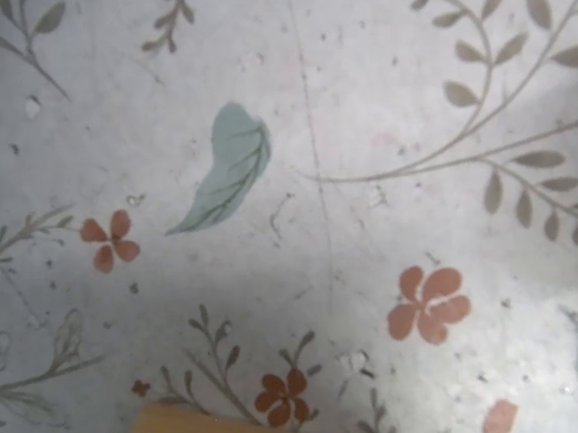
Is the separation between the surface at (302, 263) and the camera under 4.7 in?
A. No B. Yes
B. Yes
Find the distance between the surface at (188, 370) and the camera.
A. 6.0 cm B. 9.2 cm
B. 9.2 cm
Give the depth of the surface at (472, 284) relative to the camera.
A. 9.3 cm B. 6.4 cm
A. 9.3 cm
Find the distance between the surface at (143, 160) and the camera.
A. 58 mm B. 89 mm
B. 89 mm
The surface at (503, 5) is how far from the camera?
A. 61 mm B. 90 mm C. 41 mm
B. 90 mm
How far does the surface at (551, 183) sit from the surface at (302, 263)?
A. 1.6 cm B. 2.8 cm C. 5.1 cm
C. 5.1 cm
